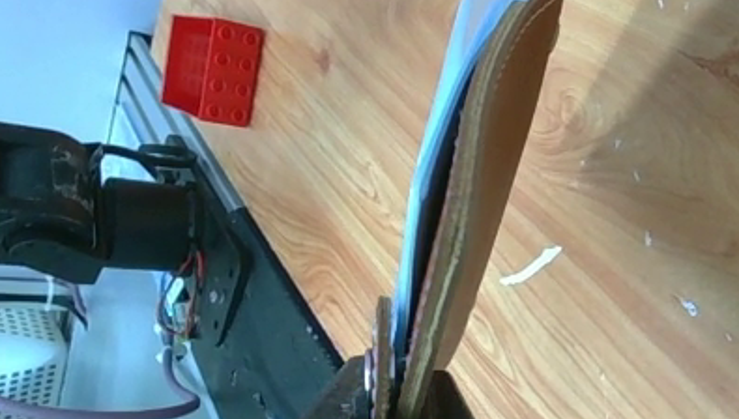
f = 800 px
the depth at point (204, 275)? about 56.1 centimetres
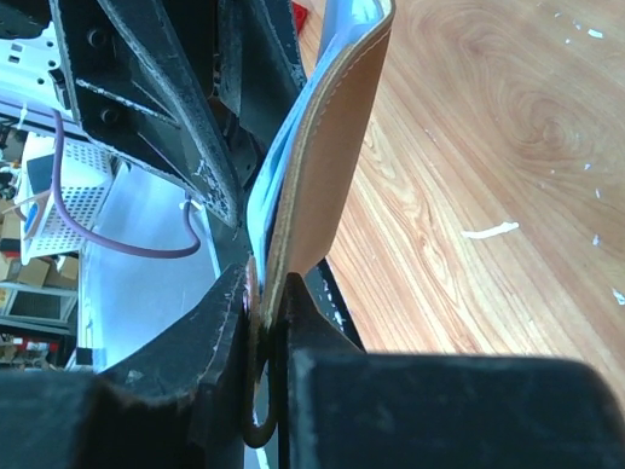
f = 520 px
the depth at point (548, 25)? about 27.0 centimetres
